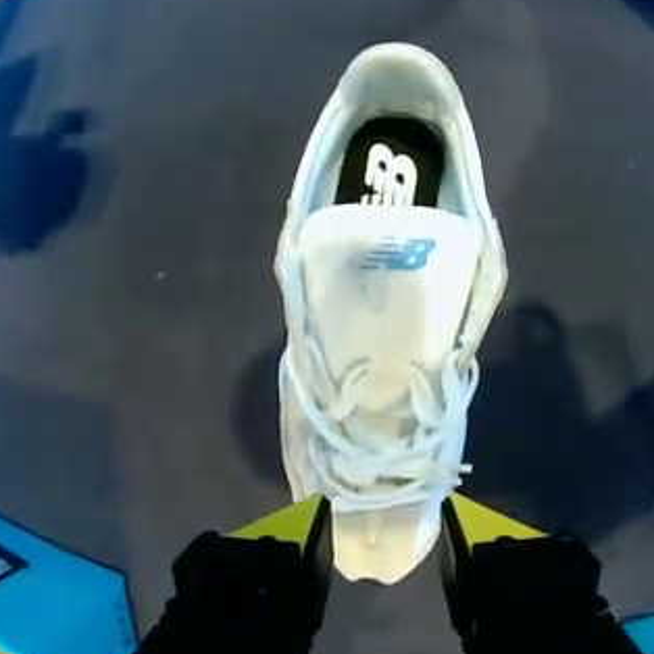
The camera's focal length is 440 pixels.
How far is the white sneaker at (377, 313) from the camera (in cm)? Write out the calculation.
True span ~ 8.5 cm
Endpoints: (286, 313), (492, 313)
Span in pixels = 492 - 286 = 206 px
Depth = focal length * true span / span in pixels = 440 * 8.5 / 206 = 18.2 cm
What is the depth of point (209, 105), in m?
0.287
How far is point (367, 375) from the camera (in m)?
0.180
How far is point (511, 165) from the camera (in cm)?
28.2
